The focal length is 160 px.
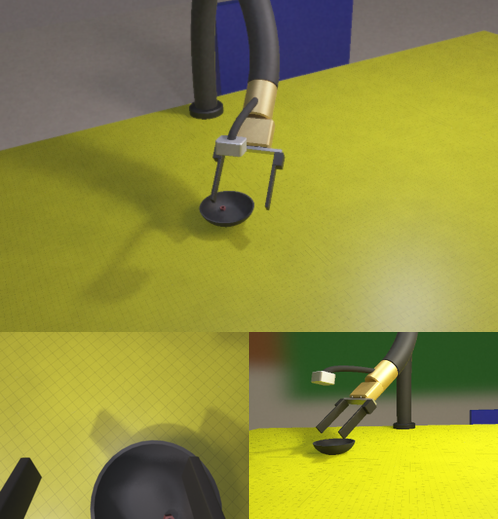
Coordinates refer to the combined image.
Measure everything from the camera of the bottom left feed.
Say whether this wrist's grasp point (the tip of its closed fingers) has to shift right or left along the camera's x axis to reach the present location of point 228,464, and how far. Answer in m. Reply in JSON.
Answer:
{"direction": "right", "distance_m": 0.110}

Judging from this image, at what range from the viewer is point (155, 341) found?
183 mm

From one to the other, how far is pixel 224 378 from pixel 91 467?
16.7cm

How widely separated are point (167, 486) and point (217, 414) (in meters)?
0.090

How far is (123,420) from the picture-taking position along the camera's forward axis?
165 millimetres

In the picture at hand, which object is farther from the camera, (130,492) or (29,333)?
(29,333)

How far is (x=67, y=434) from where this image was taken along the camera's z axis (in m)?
0.162

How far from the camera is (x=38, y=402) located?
168mm

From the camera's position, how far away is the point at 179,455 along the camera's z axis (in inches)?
5.50

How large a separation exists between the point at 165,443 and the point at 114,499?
6.7 centimetres

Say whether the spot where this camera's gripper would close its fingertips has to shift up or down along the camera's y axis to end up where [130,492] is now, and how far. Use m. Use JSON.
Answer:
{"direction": "down", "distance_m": 0.035}

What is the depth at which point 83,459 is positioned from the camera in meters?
0.157

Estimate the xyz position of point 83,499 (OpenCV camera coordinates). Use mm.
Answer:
(-38, 68, 150)

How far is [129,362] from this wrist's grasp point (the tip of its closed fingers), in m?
0.122

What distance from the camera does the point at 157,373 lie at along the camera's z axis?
0.577ft

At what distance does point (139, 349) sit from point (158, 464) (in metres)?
0.125

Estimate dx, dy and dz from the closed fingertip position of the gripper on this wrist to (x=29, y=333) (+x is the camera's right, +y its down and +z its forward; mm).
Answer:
(-98, -129, 81)

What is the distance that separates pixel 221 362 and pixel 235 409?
0.178ft

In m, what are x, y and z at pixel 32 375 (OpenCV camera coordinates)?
(-0.098, -0.053, 0.173)

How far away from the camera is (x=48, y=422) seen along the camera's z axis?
0.537 ft

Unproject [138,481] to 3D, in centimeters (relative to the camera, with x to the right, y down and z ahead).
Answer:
(1.3, 5.2, 15.0)

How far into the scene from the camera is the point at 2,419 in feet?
0.537

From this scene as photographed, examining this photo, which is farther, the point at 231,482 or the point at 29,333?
the point at 29,333

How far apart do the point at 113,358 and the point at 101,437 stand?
0.286 ft
